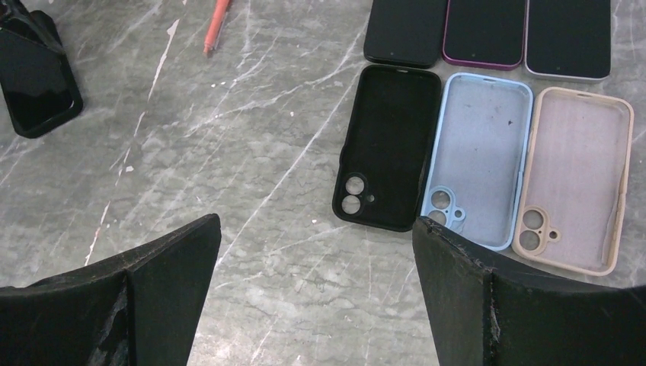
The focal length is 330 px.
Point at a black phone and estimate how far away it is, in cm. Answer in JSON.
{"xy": [402, 43], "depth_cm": 31.8}
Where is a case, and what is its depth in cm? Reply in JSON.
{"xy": [573, 198], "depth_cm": 27.4}
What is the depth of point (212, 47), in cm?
35.3
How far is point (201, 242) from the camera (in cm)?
12.9
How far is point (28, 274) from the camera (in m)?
0.330
